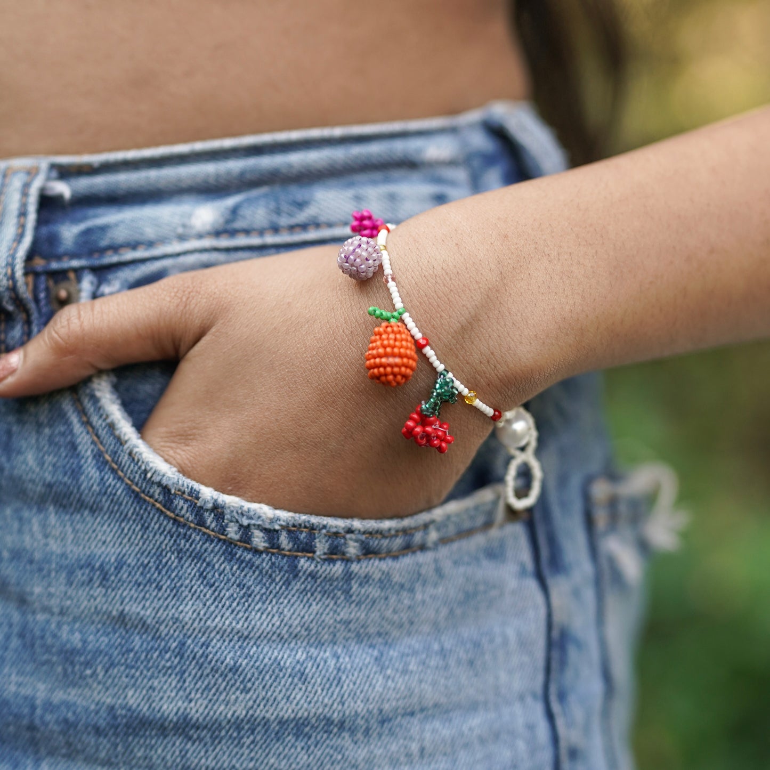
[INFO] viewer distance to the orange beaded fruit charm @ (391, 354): 10.1 in.
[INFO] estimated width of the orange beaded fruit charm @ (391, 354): 0.5 in.
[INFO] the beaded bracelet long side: 3.5 in.
